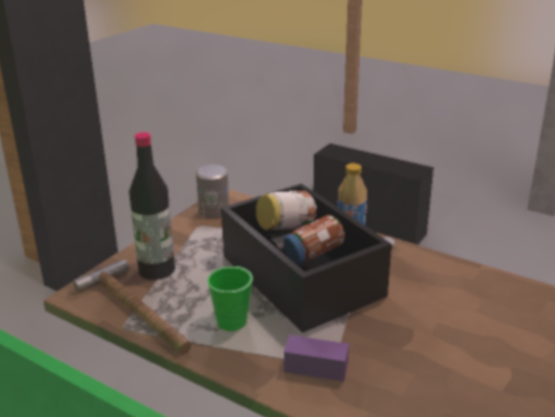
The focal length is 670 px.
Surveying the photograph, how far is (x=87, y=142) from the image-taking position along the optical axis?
2.805 meters

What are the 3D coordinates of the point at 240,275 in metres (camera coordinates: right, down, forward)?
(-0.067, 0.123, 1.226)

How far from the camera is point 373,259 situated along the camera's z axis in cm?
123.0

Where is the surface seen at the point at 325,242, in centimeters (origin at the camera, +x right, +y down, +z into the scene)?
(8.9, 6.3, 125.1)

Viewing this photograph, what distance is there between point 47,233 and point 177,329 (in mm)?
1718

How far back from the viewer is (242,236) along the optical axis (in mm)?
1318

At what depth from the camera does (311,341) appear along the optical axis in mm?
1121

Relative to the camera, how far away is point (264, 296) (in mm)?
1303

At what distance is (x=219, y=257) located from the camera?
4.681 feet

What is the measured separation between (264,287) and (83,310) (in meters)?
0.345

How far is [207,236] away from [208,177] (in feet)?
0.443

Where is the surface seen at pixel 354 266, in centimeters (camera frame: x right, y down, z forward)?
(14.0, 10.4, 121.0)

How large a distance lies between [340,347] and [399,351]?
0.399 ft

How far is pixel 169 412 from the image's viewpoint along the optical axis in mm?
2292

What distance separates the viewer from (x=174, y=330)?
118.1 centimetres

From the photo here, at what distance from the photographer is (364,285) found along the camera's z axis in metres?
1.247

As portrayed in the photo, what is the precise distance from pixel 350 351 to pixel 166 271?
418 mm

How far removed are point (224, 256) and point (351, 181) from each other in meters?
0.313
